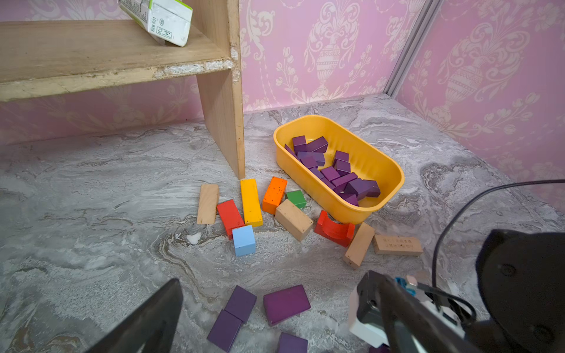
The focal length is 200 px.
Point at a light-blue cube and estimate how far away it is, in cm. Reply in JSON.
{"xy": [244, 237], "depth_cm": 29.1}
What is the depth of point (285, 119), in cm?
56.9
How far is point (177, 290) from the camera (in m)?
0.09
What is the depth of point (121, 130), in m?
0.47
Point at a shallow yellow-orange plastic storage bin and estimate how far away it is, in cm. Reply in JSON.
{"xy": [373, 166], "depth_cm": 41.7}
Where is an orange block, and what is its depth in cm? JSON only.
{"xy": [277, 186], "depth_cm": 36.1}
